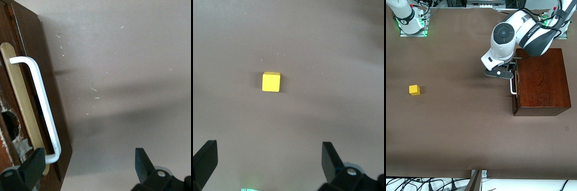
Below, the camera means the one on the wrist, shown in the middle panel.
[INFO] tool-frame up/down offset to the block near (x=271, y=81): 1.6 centimetres up
[INFO] range to the block near (x=271, y=81): 51.6 centimetres
